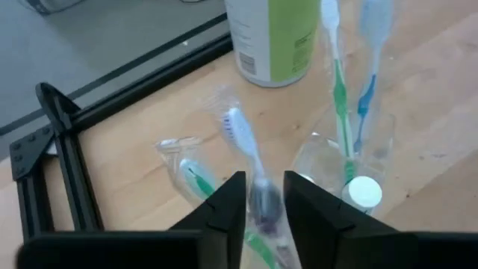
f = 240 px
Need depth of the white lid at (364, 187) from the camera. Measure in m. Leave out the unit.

0.143

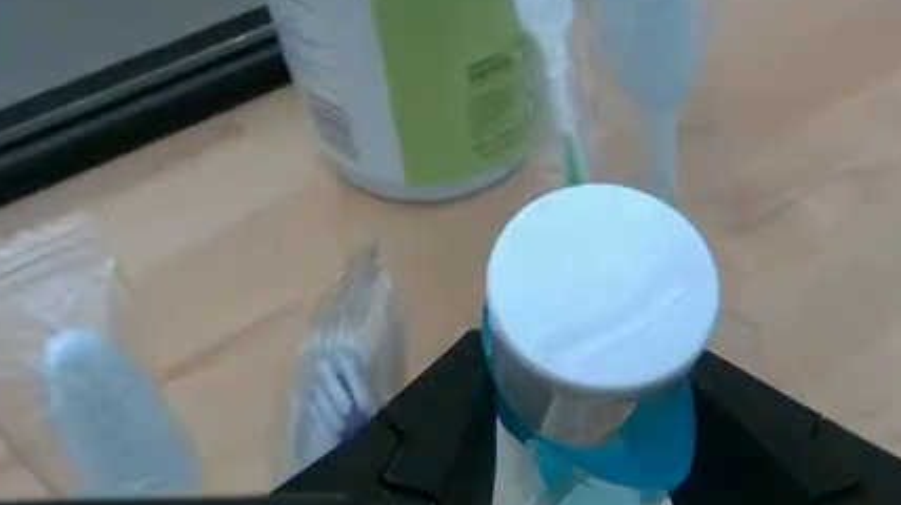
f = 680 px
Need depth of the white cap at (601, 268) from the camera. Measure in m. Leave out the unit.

0.077

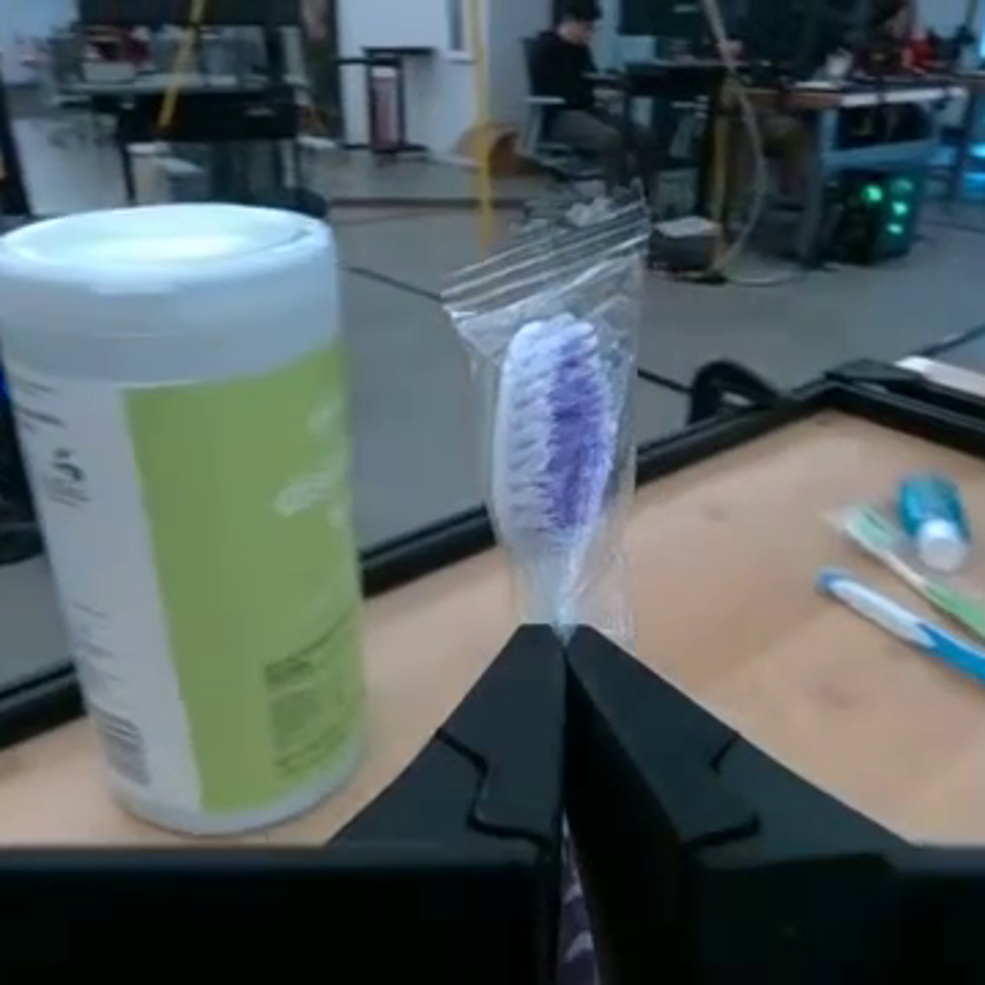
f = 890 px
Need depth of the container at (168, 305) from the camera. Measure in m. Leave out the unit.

0.239

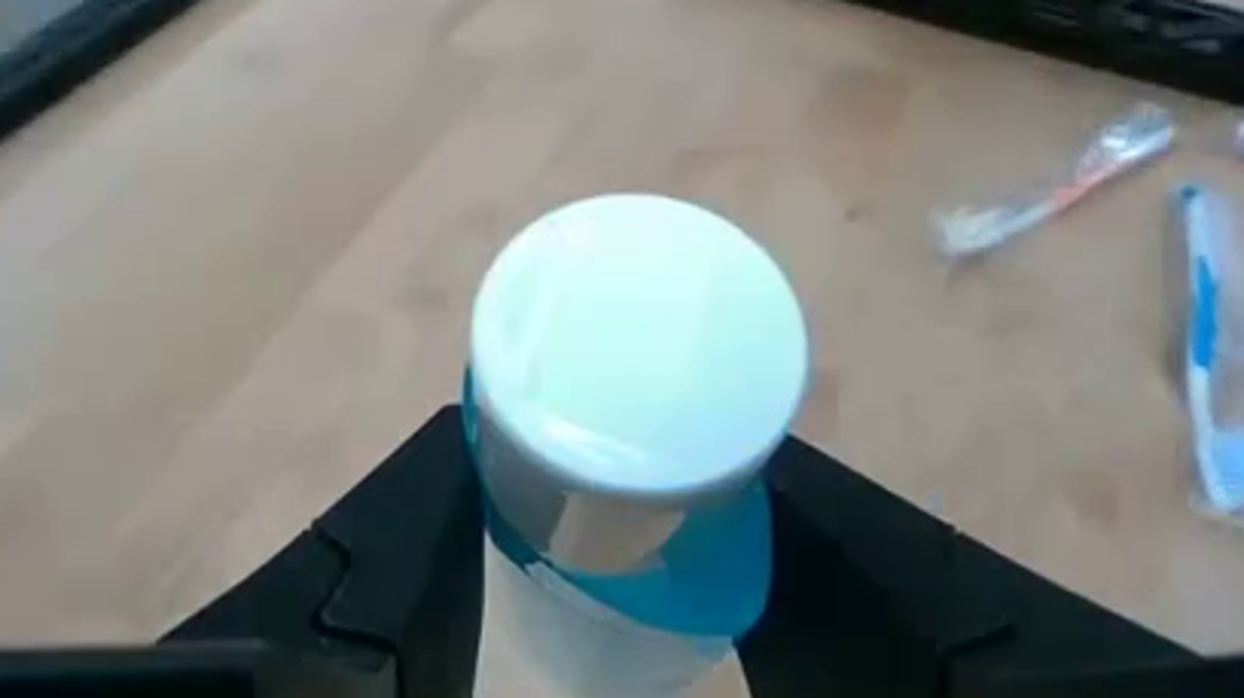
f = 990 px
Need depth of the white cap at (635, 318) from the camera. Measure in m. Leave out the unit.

0.070

